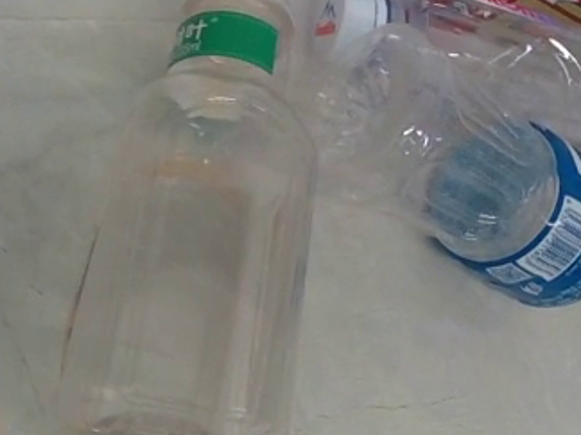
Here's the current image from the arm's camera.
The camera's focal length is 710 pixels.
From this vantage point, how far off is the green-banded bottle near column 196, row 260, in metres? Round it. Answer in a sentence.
Looking through the camera, the green-banded bottle near column 196, row 260 is about 0.19m away.

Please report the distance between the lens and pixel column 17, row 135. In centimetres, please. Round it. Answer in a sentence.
Pixel column 17, row 135 is at a depth of 23cm.

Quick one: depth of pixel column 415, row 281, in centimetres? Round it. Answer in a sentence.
The camera is separated from pixel column 415, row 281 by 27cm.

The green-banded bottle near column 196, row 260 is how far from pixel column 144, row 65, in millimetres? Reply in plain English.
Straight-line distance, pixel column 144, row 65 to the green-banded bottle near column 196, row 260: 104mm.

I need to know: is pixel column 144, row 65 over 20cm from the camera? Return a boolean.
true

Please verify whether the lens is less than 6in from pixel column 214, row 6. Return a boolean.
false

